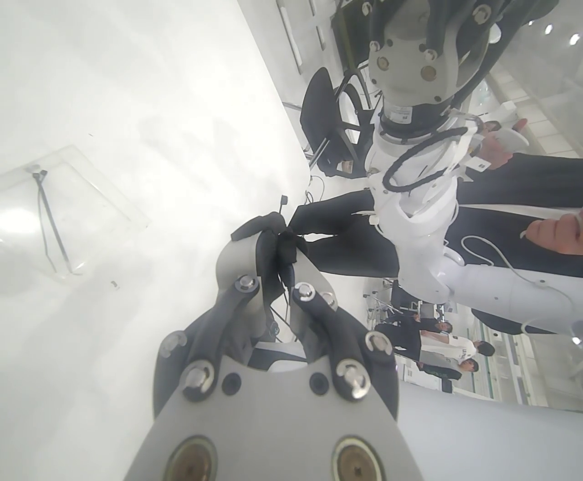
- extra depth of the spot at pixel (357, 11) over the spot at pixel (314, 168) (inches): 14
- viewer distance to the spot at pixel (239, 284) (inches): 4
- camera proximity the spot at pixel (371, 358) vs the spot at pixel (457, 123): spot at pixel (371, 358)
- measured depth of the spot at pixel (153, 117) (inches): 11
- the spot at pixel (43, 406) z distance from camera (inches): 8
